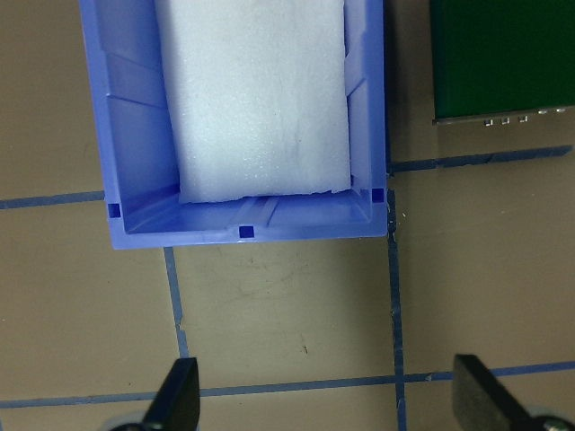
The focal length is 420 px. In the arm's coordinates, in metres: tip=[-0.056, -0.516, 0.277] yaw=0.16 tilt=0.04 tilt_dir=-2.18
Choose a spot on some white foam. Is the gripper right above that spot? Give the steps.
White foam: at (254, 66)
Spot straight below the gripper: (310, 233)
Offset right in the image ≈ -0.049 m
Offset up in the image ≈ 0.163 m
Image right, in the arm's axes = (cos(yaw), sin(yaw)) = (cos(0.16), sin(0.16)) = (0.987, 0.159)
Image up, in the arm's axes = (-sin(yaw), cos(yaw)) = (-0.159, 0.987)
Move = offset right * image right + offset up * image up = -0.049 * (0.987, 0.159) + 0.163 * (-0.159, 0.987) = (-0.074, 0.153) m
Target = tip + move = (-0.056, -0.516) + (-0.074, 0.153) = (-0.130, -0.363) m
Length of the move = sqrt((-0.074)^2 + 0.153^2) = 0.170 m
Lined up (within 0.02 m)? 0.170 >= 0.02, so no
